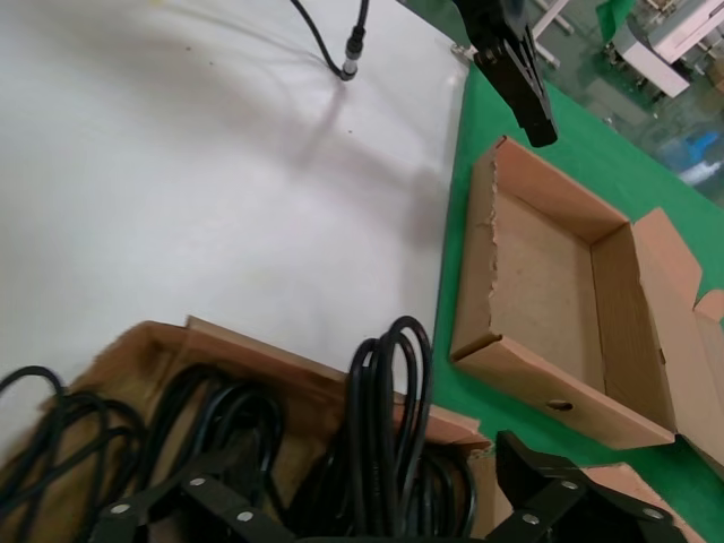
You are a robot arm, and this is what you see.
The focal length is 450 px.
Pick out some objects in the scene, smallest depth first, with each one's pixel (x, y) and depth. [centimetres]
1. coiled black cable: [39, 466]; 19.8 cm
2. coiled black cable: [231, 408]; 22.8 cm
3. cardboard box: [135, 370]; 23.7 cm
4. cardboard box: [621, 477]; 26.3 cm
5. cardboard box: [579, 312]; 43.8 cm

